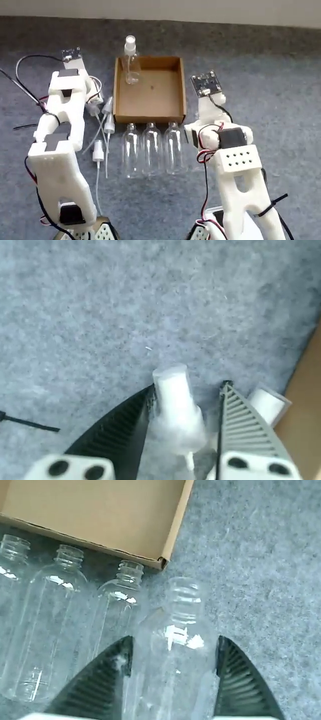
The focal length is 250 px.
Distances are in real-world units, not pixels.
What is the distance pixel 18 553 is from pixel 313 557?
0.784 feet

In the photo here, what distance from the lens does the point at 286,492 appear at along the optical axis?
0.216 m

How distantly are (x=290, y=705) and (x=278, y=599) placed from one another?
89 millimetres

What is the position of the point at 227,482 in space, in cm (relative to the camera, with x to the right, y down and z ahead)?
(5.8, -10.3, 21.7)

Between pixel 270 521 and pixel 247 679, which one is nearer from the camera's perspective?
pixel 247 679

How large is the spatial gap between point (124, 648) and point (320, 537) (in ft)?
0.660

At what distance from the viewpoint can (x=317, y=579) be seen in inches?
8.31

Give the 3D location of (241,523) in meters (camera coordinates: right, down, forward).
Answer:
(0.070, -0.066, 0.214)

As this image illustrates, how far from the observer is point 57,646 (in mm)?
207

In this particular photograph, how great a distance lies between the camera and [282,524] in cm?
21.4

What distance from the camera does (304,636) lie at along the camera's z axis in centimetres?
20.8

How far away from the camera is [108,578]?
0.212 m

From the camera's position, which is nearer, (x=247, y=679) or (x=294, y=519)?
(x=247, y=679)

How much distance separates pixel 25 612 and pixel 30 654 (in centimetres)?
3.5

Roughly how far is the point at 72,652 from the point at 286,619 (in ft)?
0.593

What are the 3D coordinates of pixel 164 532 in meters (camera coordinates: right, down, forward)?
(0.003, -0.058, 0.213)

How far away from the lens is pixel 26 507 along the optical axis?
213mm

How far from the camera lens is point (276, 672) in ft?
0.677

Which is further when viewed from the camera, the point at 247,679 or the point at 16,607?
the point at 16,607

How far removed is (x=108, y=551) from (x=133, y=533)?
36mm

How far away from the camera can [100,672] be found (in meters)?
0.097
